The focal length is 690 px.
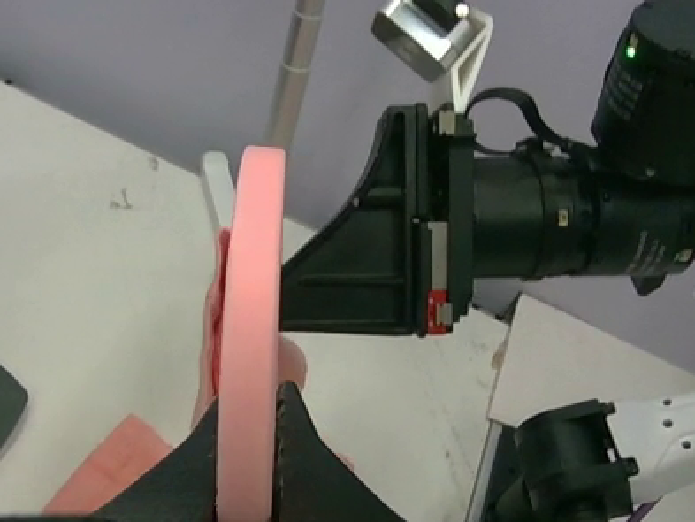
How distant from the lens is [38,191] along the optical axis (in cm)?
71.5

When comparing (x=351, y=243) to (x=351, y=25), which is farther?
(x=351, y=25)

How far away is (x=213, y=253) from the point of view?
0.727 m

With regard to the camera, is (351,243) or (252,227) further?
(351,243)

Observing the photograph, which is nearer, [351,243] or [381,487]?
[351,243]

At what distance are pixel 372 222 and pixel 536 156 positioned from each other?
7.9 cm

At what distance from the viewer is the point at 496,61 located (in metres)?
0.678

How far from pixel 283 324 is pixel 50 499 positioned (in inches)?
11.79

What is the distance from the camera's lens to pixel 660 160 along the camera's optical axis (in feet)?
0.936

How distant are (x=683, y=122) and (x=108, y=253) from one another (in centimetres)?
55.2

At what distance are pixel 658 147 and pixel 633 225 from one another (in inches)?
1.51

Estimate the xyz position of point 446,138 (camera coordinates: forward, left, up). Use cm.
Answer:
(29.2, -4.0, 4.9)

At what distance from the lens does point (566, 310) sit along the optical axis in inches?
32.13

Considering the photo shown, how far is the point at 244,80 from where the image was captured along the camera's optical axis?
30.58 inches

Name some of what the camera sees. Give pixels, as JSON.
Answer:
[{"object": "slim pink plastic hanger", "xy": [250, 268]}]

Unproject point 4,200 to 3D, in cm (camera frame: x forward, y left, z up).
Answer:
(69.0, 35.4, 6.2)

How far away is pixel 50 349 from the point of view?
0.582m

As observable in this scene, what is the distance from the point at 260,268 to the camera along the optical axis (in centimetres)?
8.2
